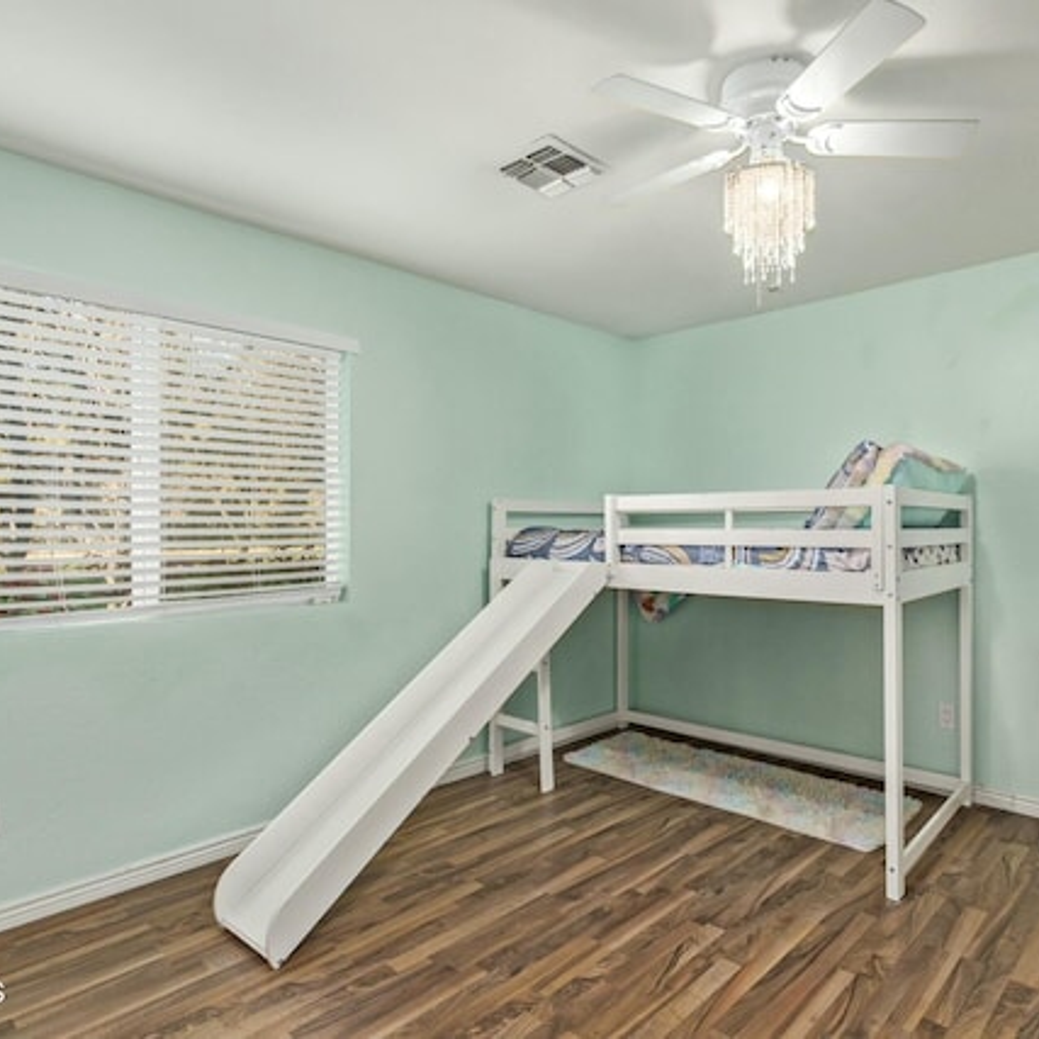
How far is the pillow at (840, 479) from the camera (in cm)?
290.1
